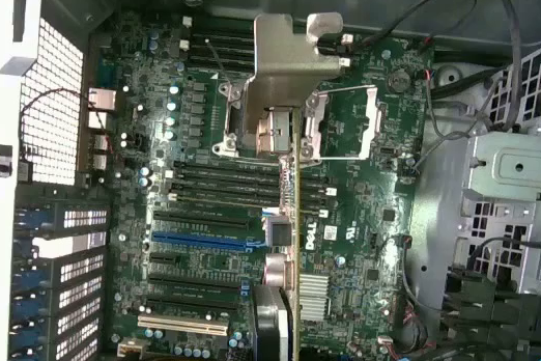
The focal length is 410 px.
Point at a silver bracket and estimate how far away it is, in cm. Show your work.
Pixel: (513, 166)
Endpoints: (522, 199), (527, 136)
Apparent size = √((527 − 522)² + (199 − 136)²) = 63 px
True size ≈ 4.7 cm
Depth = focal length × true size ÷ apparent size = 410 × 4.7 ÷ 63 = 30.6 cm
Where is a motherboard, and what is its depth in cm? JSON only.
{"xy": [190, 244], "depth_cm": 38.6}
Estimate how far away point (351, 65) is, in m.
0.374
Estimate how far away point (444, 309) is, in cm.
34.9
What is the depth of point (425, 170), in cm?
39.3
